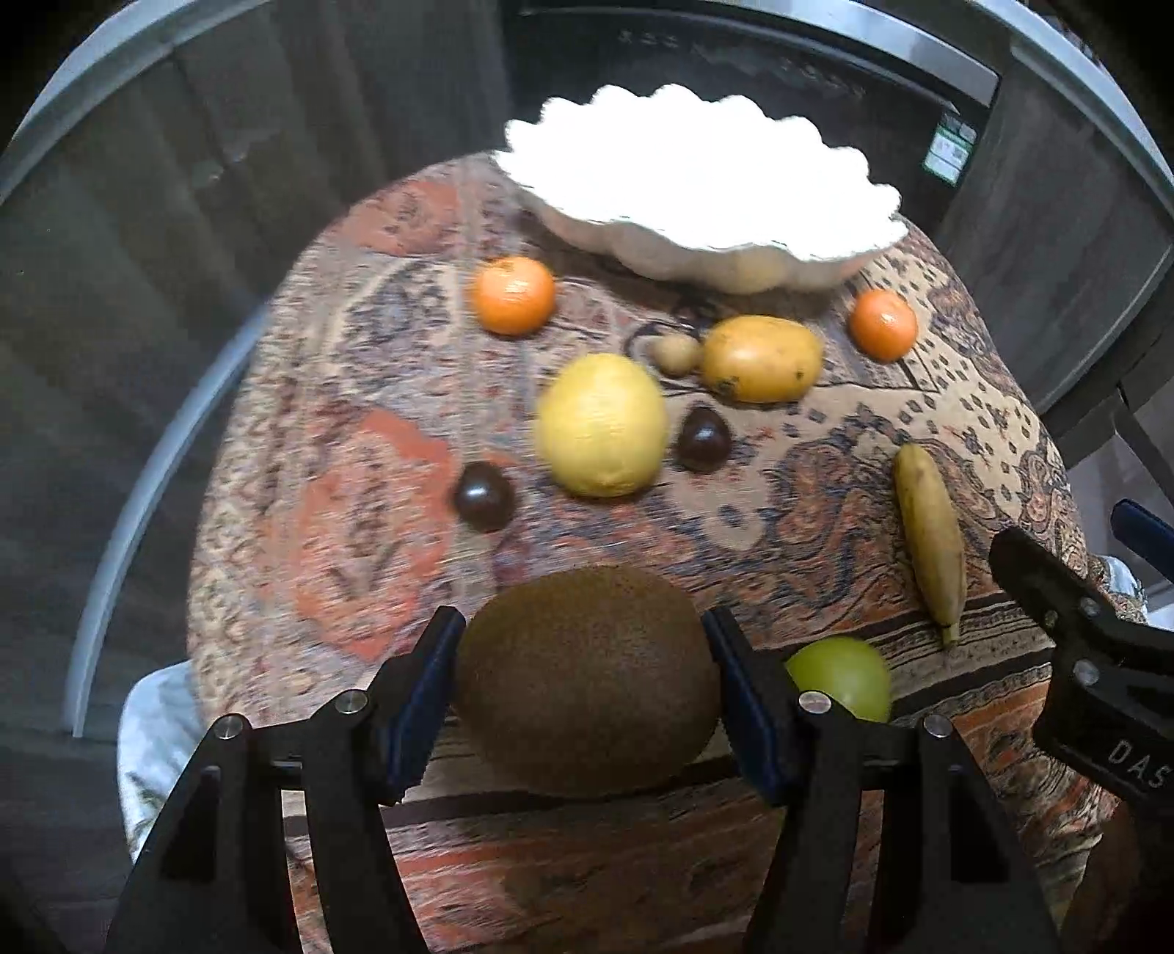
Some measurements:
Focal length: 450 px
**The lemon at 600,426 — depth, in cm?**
16 cm

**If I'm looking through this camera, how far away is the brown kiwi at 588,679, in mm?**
83 mm

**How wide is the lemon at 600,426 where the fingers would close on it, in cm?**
5 cm

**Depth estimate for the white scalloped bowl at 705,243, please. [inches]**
7 in

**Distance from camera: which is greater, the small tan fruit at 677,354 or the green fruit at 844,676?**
the small tan fruit

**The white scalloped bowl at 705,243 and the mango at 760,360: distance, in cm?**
6 cm

